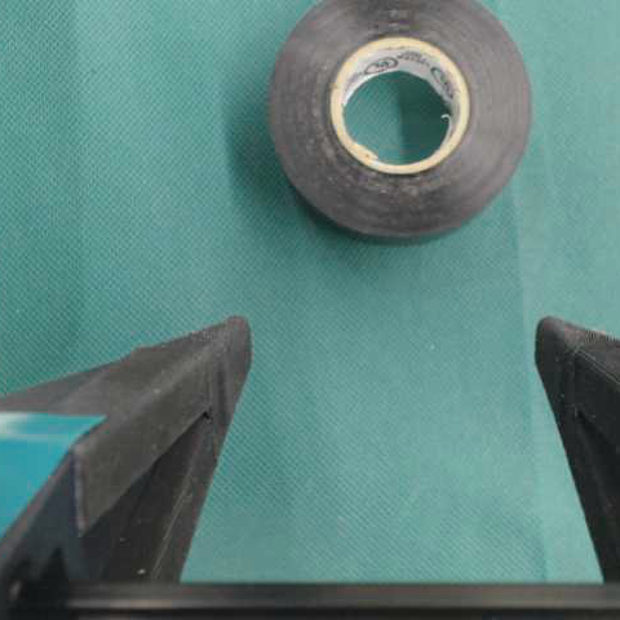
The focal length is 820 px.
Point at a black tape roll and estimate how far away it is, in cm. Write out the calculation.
Location: (451, 44)
Endpoints: (270, 119), (528, 119)
Apparent size = 528 − 270 = 258 px
Physical size ≈ 6.8 cm
Distance from the camera = focal length × physical size ÷ apparent size = 820 × 6.8 ÷ 258 = 21.6 cm
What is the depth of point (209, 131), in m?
0.232
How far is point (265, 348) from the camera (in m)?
0.228
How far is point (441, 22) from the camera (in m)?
0.217
